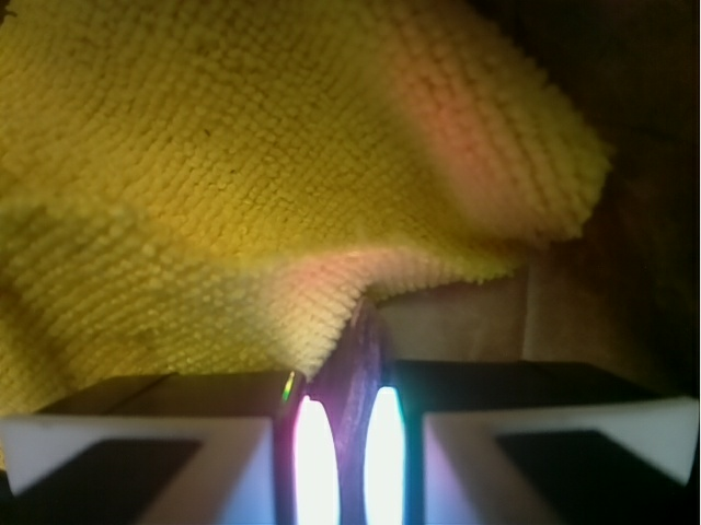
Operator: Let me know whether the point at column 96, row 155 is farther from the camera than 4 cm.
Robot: Yep
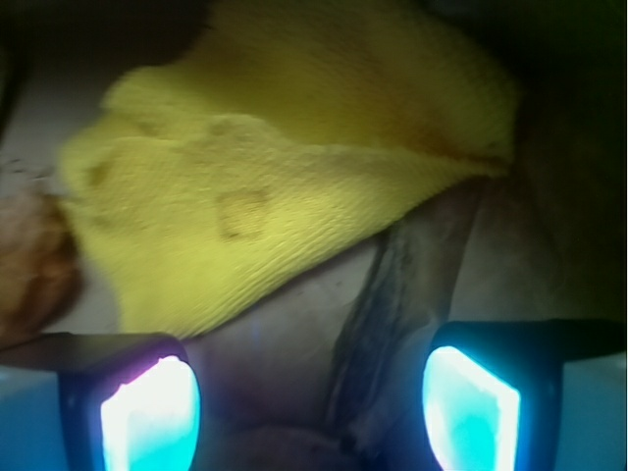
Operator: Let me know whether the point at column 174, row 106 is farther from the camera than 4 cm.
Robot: Yep
